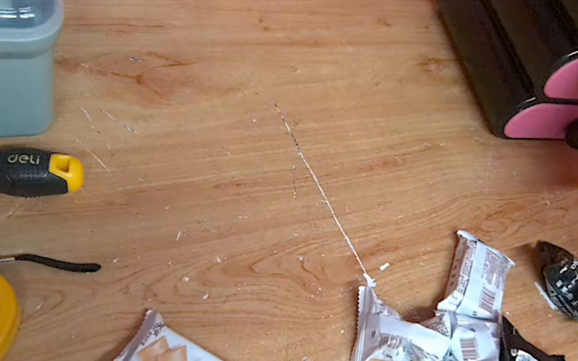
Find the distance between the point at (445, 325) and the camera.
Around 35.3 cm
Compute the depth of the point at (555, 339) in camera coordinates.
Around 40.8 cm
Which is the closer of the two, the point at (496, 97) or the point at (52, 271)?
The point at (52, 271)
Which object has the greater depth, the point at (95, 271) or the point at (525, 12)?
The point at (525, 12)
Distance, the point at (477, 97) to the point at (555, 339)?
Around 25.3 cm
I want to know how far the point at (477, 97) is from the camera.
Around 54.2 cm
